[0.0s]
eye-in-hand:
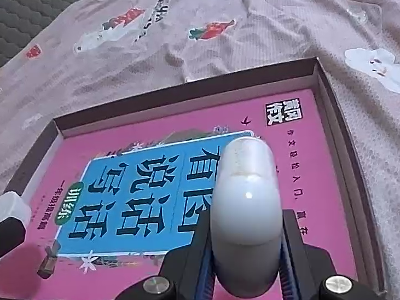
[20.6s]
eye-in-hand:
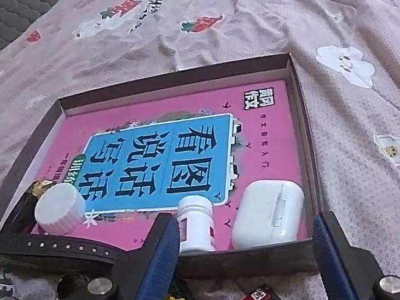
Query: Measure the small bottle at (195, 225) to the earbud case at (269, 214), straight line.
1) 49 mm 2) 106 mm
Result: 1
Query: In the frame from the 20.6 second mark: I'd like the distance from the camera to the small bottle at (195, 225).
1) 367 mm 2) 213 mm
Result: 2
